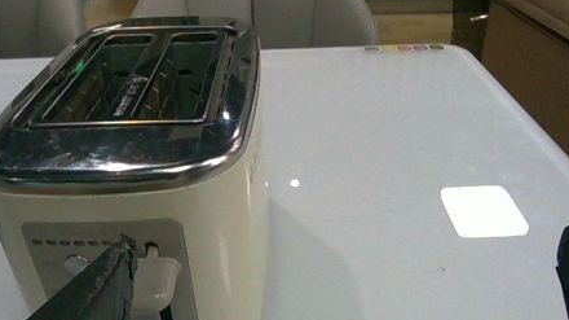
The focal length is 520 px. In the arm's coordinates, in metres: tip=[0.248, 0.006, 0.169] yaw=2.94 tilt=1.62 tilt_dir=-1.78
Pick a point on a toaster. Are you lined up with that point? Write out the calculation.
Toaster: at (127, 187)
Spot straight below the gripper: below the picture
Error right in the picture ≈ -0.086 m
Error up in the picture ≈ 0.130 m
Picture right, in the arm's axes = (cos(yaw), sin(yaw)) = (cos(2.94), sin(2.94)) = (-0.980, 0.200)
Picture up, in the arm's axes = (-sin(yaw), cos(yaw)) = (-0.200, -0.980)
Move = error right × picture right + error up × picture up = -0.086 × (-0.980, 0.200) + 0.130 × (-0.200, -0.980) = (0.058, -0.145) m
New position = tip + move = (0.248, 0.006) + (0.058, -0.145) = (0.306, -0.139) m
Distance to move = √(0.058² + (-0.145)²) = 0.156 m
Lined up (within 0.02 m)? 0.156 ≥ 0.02, so no
